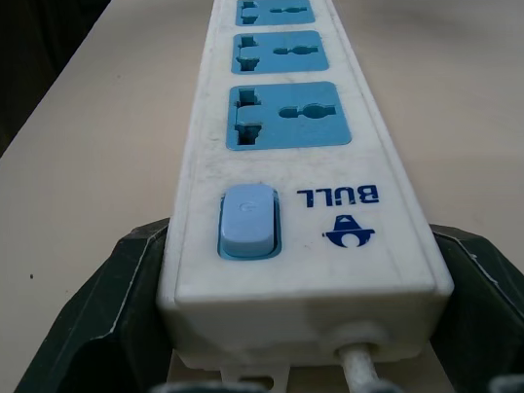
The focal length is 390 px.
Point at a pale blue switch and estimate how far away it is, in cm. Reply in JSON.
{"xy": [246, 219], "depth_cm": 7.4}
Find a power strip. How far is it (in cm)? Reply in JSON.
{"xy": [303, 259], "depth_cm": 7.1}
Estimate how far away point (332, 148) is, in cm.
9.4
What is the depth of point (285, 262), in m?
0.071
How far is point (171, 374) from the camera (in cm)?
9.1
